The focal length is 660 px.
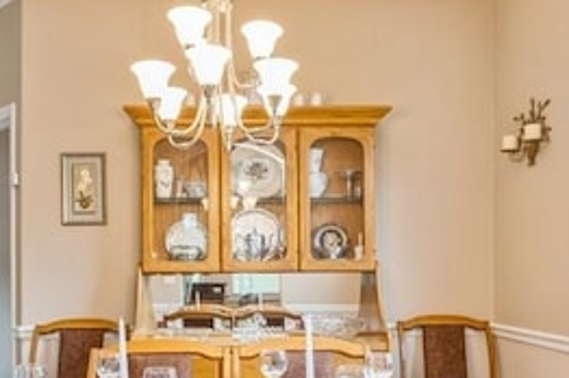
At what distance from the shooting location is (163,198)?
11.5 ft

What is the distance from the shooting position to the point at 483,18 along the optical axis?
385 centimetres

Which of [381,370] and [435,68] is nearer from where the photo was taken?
[381,370]

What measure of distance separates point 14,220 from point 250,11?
174 cm

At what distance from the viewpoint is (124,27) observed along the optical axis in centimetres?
372

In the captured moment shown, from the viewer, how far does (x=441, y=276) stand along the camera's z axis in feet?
12.1

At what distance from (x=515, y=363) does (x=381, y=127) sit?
4.71 ft

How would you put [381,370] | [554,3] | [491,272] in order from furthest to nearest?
[491,272], [554,3], [381,370]

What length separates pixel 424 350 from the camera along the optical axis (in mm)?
3461

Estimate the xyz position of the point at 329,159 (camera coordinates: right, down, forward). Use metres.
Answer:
(0.23, -0.14, 3.57)

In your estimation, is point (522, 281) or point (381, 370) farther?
point (522, 281)

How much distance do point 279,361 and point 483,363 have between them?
2026 millimetres

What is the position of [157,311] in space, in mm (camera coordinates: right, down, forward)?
(-690, 670, 3511)

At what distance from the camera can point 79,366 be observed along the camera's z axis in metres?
3.14

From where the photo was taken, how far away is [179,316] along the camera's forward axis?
11.3 feet

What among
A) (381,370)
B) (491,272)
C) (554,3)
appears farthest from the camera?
(491,272)

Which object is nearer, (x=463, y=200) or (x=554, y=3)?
(x=554, y=3)

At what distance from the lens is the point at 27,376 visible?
182cm

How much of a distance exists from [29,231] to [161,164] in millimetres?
835

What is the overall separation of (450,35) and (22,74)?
93.1 inches

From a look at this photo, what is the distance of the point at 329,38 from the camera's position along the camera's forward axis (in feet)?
12.5

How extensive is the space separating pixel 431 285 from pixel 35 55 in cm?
251

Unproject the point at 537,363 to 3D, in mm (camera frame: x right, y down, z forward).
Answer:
(1181, 825, 3077)
